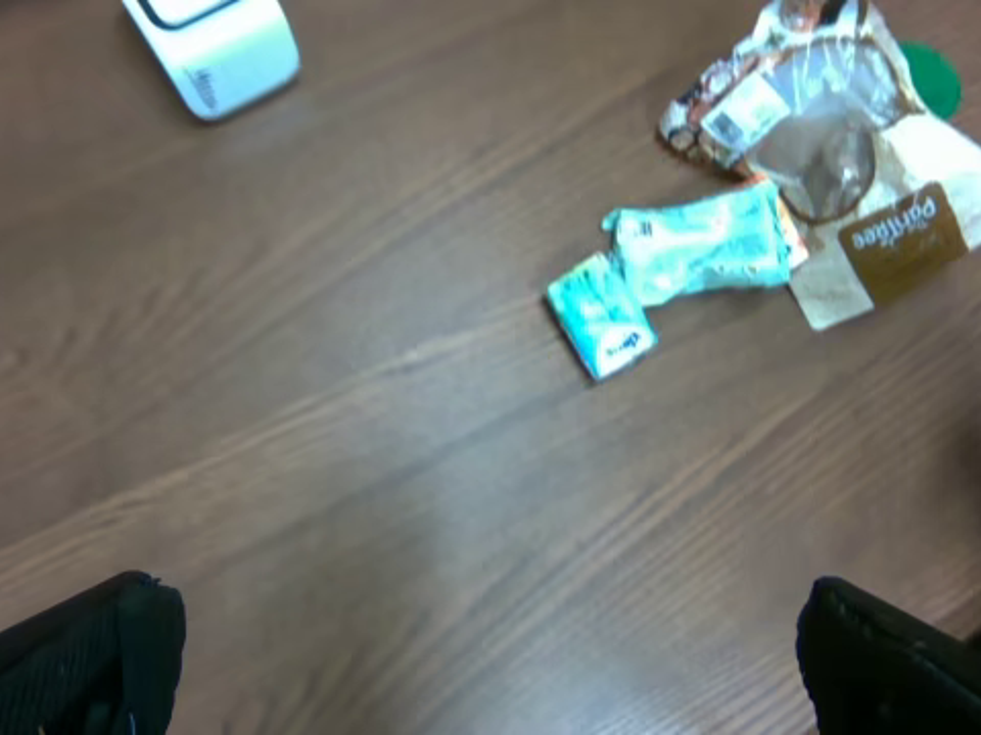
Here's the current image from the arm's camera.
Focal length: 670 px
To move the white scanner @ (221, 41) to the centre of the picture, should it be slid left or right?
Right
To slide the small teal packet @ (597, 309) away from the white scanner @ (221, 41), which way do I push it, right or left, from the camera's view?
Right
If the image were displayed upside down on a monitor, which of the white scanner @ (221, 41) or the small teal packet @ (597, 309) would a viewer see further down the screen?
The white scanner
